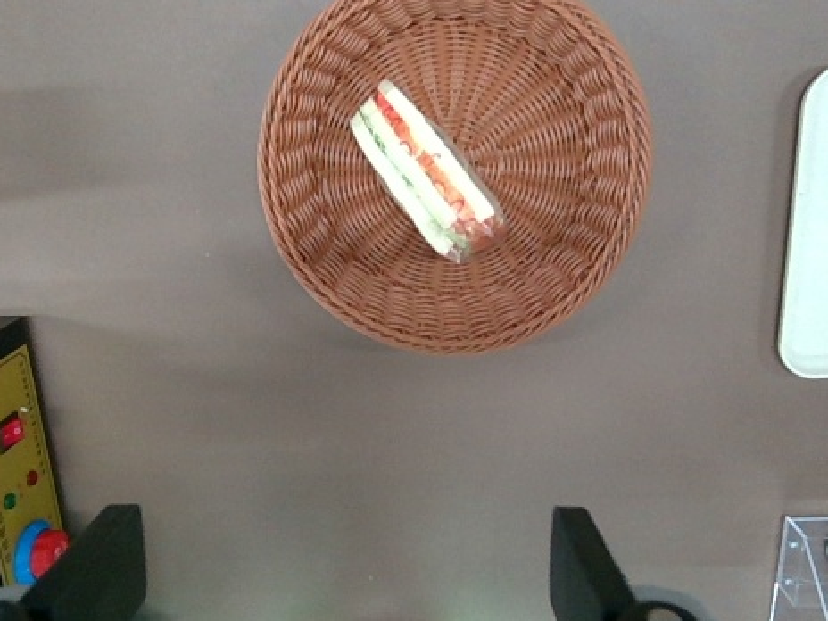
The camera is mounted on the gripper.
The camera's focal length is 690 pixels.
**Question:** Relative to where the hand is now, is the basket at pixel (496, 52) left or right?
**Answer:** right

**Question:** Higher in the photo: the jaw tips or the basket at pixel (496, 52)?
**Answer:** the basket at pixel (496, 52)

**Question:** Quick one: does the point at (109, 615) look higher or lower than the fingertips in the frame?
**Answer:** lower

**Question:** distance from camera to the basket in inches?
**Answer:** 20.9

